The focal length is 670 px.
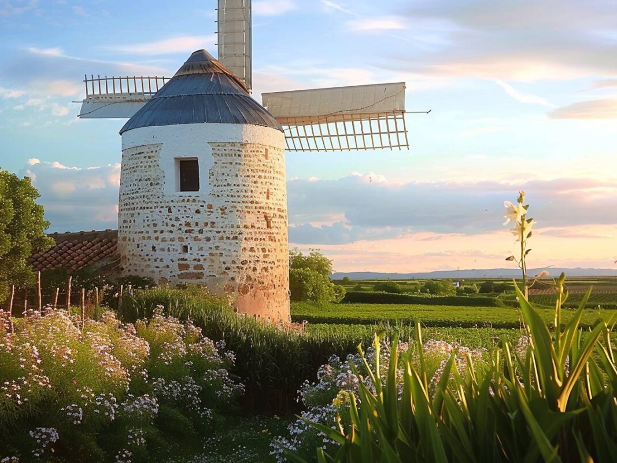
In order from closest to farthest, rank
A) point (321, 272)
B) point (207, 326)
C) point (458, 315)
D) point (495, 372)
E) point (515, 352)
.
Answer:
1. point (495, 372)
2. point (515, 352)
3. point (207, 326)
4. point (458, 315)
5. point (321, 272)

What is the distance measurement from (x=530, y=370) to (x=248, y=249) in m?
12.7

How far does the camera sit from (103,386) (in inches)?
287

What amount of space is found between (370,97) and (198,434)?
42.2ft

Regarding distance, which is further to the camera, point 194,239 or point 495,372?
point 194,239

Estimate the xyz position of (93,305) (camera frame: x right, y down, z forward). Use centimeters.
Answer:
(-401, 139, 1257)

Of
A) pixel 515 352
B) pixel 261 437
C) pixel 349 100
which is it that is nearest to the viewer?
pixel 515 352

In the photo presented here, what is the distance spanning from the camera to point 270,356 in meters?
10.4

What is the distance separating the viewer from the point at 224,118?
16.2 meters

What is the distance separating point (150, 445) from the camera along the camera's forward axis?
824 centimetres

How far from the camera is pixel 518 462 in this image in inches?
124

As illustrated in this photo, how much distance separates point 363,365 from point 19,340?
3.87 meters

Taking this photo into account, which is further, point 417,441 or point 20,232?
point 20,232

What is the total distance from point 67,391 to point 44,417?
0.33 meters

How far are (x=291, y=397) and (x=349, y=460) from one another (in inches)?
282

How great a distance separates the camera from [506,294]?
381 cm

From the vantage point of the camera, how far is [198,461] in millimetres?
8038

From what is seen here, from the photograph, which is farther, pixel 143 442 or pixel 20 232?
pixel 20 232

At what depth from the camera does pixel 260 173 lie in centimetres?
1659

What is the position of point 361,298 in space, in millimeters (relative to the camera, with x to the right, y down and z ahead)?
(2623, 3327, 33170)

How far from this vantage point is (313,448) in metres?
6.55

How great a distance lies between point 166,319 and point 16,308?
283 inches

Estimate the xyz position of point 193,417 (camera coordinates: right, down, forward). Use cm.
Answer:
(-153, 248, 892)
